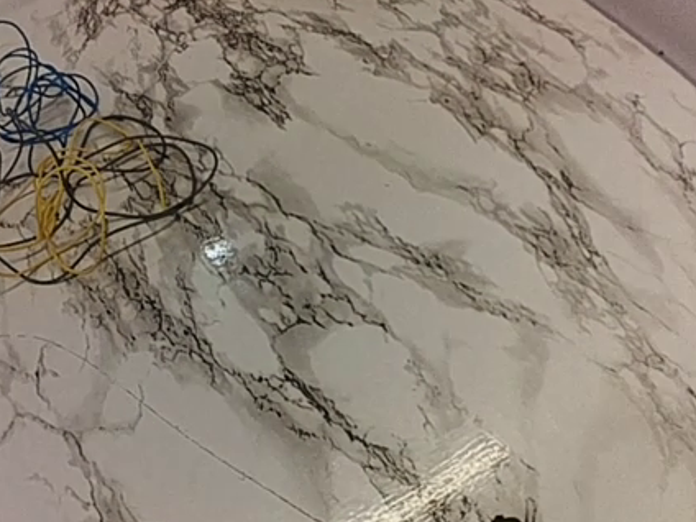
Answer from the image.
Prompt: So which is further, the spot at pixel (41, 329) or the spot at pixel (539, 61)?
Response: The spot at pixel (539, 61) is the more distant one.

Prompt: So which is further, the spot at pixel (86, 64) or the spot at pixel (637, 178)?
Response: The spot at pixel (86, 64) is the more distant one.

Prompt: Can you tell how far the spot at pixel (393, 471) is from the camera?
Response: Depth: 232 mm.

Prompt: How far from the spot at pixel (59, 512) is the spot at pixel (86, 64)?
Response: It's about 327 mm.

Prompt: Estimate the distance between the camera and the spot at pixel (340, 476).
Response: That's 231 mm.

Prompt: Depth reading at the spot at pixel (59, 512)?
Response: Close to 214 mm.

